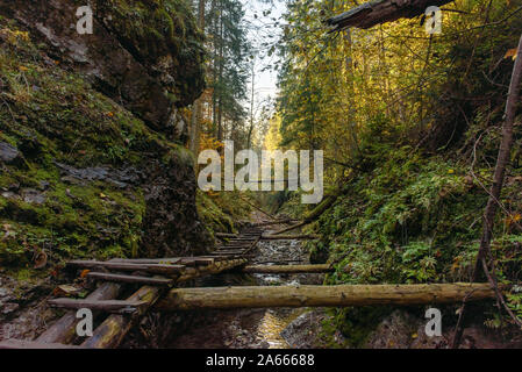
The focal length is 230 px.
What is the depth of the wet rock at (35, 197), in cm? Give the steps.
Opposite edges: (22, 194), (46, 197)
Actual size: about 28.8 cm
Size in pixels = sqrt((46 - 22)^2 + (197 - 194)^2) = 24 px
Depth = focal length * actual size / size in pixels = 230 * 28.8 / 24 = 276.0 cm
